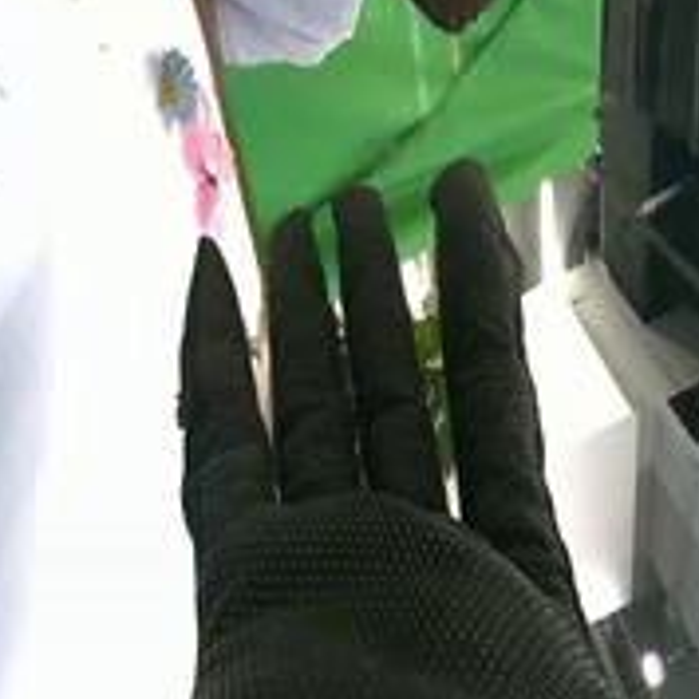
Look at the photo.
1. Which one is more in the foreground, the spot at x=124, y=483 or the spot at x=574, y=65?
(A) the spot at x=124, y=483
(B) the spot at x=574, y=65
A
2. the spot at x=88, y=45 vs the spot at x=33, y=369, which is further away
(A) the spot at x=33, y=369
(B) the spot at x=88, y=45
B
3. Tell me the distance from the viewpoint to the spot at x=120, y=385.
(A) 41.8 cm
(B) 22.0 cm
B
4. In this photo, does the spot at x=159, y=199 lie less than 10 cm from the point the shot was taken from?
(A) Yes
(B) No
B
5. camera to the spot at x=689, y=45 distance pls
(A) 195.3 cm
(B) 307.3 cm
A
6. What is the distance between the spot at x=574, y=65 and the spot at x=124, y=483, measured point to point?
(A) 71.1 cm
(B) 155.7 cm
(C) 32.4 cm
B
